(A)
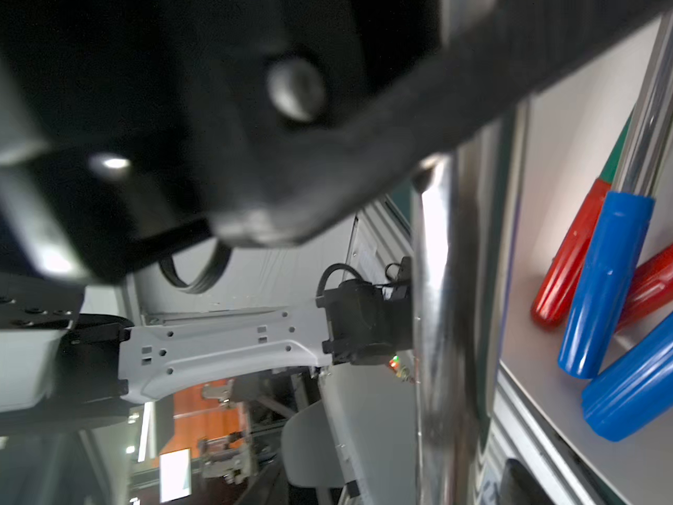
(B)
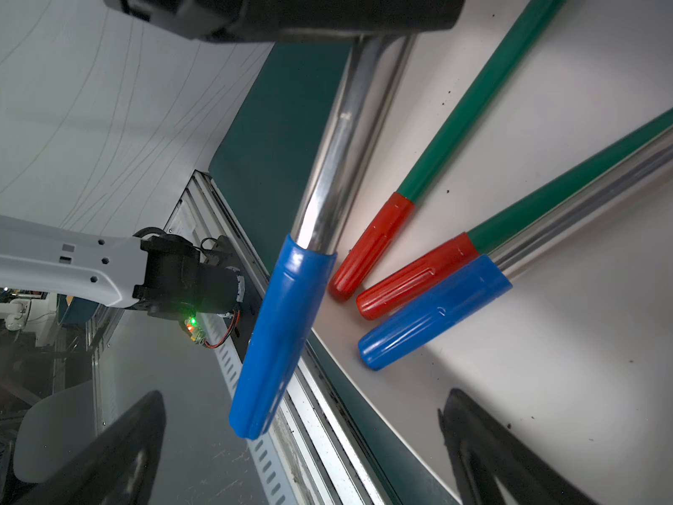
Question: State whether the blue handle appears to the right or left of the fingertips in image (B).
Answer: right

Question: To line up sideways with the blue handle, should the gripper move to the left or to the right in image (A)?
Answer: right

